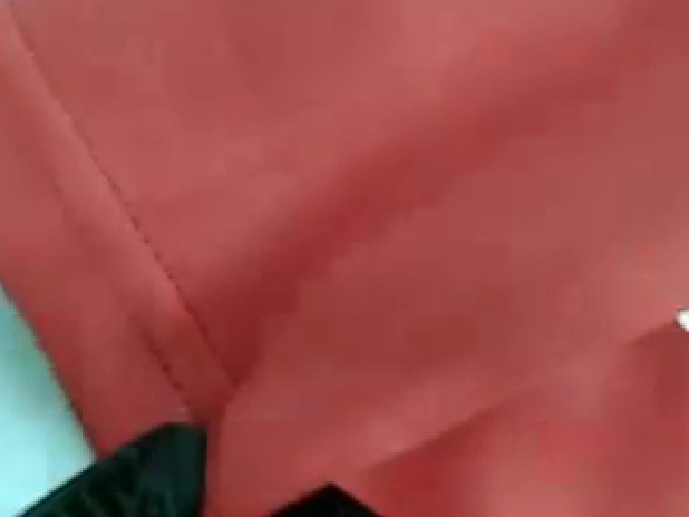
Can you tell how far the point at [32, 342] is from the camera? Roughly 6.0 inches.
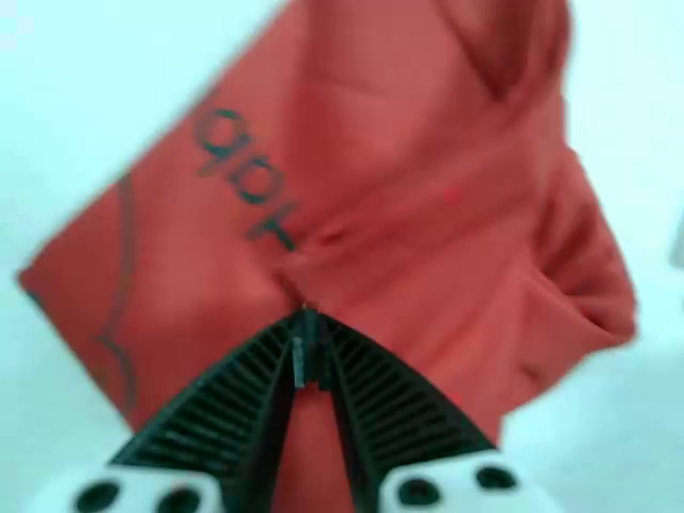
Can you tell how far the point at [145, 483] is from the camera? Roughly 2.9 inches.
